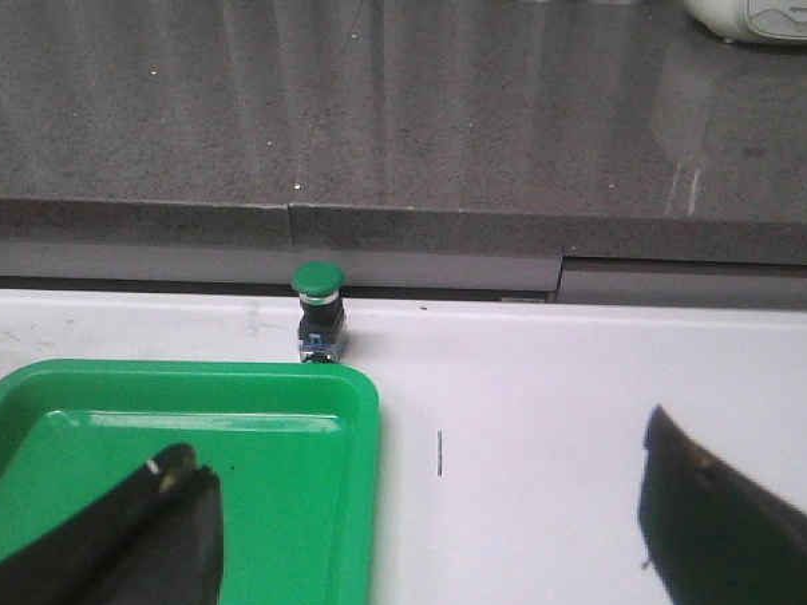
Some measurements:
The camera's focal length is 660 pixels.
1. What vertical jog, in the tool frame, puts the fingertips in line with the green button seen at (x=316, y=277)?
7.8 centimetres down
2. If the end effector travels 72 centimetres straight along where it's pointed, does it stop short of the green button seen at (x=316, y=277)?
no
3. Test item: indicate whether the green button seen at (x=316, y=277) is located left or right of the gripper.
left
